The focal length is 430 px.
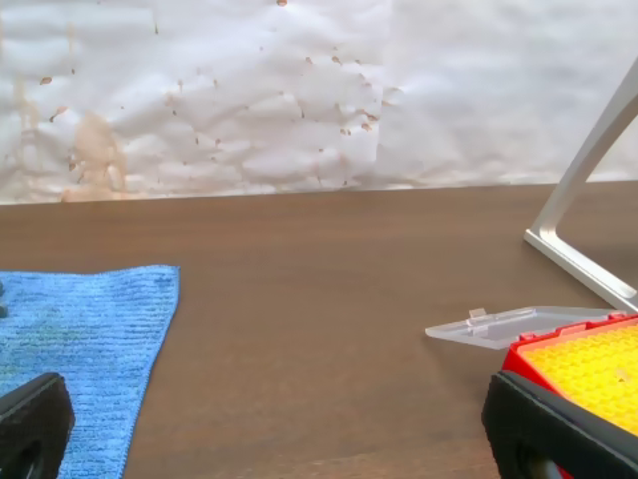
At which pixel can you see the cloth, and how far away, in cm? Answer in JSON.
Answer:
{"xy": [79, 331], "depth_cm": 33.0}

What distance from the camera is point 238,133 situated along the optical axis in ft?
1.858

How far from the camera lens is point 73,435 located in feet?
0.830

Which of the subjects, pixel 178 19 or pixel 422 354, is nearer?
pixel 422 354

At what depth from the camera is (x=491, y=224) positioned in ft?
1.900

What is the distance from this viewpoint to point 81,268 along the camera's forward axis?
0.409 meters

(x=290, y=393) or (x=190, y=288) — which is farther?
(x=190, y=288)

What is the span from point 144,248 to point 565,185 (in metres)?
0.462

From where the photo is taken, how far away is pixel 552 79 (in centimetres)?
65.9

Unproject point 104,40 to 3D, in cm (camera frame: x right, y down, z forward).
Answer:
(-25.2, -23.4, 47.9)

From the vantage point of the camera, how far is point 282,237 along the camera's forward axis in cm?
50.2

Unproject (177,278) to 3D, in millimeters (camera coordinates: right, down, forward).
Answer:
(-137, 38, 403)

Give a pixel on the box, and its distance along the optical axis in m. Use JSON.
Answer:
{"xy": [609, 379], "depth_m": 0.276}

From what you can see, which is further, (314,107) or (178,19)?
(314,107)

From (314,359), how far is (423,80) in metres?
0.434

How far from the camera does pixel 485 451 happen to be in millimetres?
286

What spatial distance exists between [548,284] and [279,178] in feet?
1.136

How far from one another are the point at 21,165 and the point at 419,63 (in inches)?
21.09

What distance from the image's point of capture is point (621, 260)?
527mm
